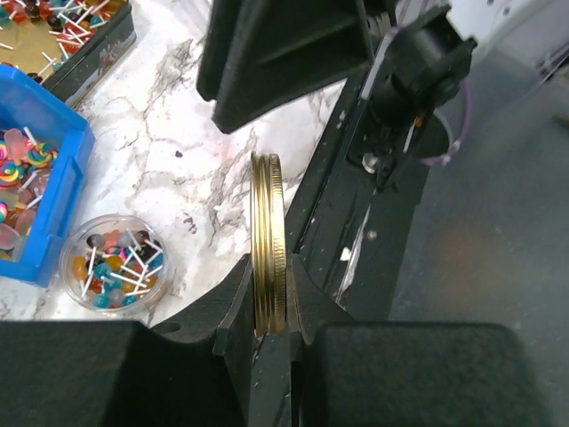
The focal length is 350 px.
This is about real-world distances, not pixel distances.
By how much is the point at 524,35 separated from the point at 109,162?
0.692 meters

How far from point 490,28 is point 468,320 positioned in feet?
1.049

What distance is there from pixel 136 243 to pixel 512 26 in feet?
1.377

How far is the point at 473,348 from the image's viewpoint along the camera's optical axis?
32mm

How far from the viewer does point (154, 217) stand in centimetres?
36.4

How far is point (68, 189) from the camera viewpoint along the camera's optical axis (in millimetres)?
315

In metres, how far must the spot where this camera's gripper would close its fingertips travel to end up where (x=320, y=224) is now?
0.267

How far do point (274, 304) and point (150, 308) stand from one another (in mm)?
250

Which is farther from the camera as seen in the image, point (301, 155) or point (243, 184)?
point (301, 155)

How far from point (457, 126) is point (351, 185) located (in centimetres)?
21.3

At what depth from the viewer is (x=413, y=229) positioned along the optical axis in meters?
0.439

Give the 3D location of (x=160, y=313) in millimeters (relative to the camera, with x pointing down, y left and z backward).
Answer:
(92, 123, -336)

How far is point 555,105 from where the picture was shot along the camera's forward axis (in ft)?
1.942

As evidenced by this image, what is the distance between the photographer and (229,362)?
0.066m

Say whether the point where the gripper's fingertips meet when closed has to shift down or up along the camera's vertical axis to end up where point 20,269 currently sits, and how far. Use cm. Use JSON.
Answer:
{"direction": "down", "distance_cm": 2.0}

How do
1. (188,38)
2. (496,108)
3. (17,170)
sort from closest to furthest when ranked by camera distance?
(17,170) < (188,38) < (496,108)

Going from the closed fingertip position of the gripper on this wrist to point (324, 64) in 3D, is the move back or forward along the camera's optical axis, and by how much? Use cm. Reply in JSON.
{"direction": "forward", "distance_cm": 1.9}

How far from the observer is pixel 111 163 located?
0.371 m

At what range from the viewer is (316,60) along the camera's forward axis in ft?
0.545

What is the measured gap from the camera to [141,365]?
0.115ft

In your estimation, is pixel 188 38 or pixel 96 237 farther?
pixel 188 38

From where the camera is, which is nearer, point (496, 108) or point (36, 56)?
point (36, 56)

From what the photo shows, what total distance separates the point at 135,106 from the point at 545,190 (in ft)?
1.917

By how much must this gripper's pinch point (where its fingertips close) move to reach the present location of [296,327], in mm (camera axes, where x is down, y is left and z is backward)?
(5, -9, 74)

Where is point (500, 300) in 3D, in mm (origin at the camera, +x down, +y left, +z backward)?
(104, -271, -438)

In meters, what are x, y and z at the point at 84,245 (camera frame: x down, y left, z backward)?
(0.024, 0.176, -0.301)

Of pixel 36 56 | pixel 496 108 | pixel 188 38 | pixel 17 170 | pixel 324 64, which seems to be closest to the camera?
pixel 324 64
